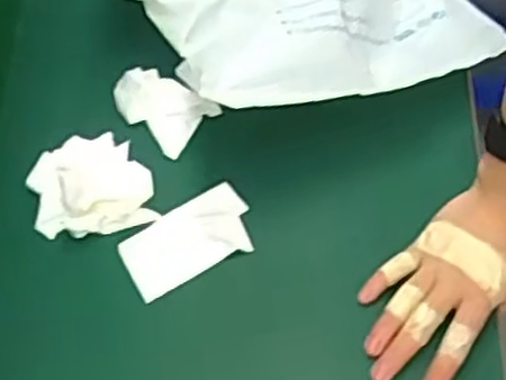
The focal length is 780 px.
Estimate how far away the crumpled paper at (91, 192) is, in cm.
60.5
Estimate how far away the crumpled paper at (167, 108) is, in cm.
64.2
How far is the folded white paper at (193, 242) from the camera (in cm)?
59.6
